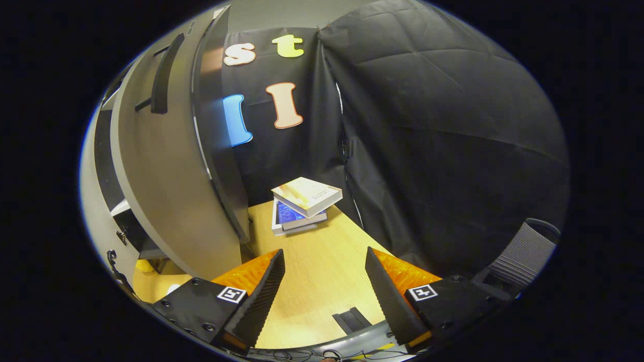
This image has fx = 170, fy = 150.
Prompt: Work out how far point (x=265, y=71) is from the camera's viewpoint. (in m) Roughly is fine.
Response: 0.68 meters

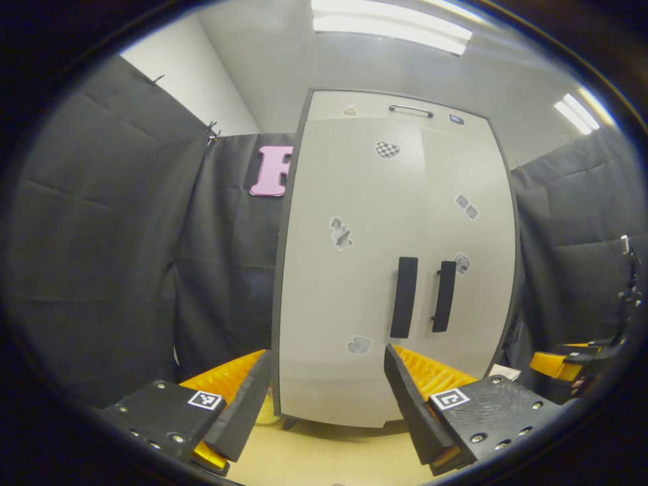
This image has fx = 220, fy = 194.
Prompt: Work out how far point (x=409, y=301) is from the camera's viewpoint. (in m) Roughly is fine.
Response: 0.32 meters

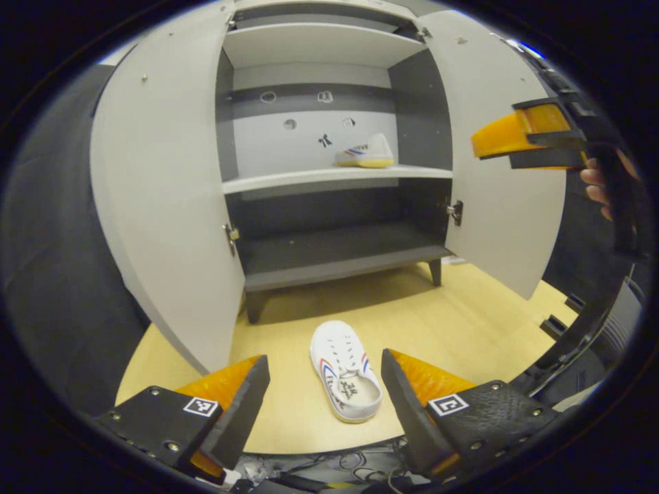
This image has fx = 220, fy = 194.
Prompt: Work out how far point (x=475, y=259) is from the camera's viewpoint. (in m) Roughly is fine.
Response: 0.38 meters

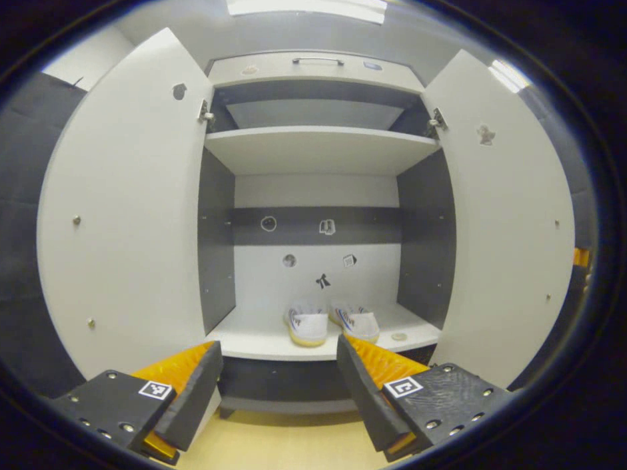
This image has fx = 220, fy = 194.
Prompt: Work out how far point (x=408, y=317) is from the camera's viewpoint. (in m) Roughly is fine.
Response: 0.48 meters

